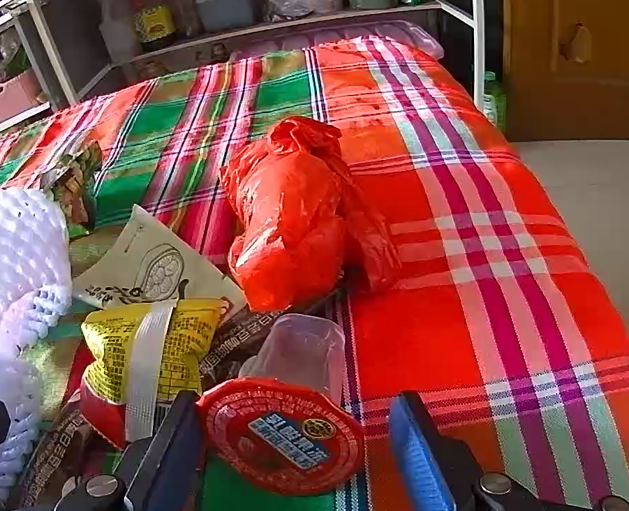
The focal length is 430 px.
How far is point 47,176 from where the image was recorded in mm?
199

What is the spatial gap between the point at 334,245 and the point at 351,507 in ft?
0.255

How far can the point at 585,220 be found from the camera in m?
0.920

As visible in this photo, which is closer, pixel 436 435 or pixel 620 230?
pixel 436 435

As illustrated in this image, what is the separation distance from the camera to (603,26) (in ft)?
2.938

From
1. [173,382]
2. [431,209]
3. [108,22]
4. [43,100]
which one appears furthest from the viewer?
[108,22]

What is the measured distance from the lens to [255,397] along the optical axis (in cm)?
10.1

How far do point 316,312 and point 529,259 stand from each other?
0.092 meters

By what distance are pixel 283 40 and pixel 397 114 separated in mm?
1006

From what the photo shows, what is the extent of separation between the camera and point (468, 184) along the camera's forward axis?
0.670ft

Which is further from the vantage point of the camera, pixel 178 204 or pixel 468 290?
pixel 178 204

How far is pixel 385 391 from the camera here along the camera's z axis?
0.133 meters

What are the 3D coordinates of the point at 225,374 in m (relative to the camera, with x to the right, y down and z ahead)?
(-0.031, 0.041, 0.143)

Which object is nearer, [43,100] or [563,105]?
[43,100]

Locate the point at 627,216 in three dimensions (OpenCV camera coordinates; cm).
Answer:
(82.3, -12.4, 90.8)

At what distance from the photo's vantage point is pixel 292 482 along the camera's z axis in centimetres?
11.0

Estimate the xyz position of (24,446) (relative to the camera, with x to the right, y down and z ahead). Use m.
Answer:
(-0.106, 0.068, 0.120)

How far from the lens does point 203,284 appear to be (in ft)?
0.568

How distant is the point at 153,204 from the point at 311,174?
5.38 inches

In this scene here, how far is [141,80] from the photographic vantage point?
1.193m

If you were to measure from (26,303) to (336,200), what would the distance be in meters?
0.136

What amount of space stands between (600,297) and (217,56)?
1262 mm

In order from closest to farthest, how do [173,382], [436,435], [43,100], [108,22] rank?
[436,435] < [173,382] < [43,100] < [108,22]
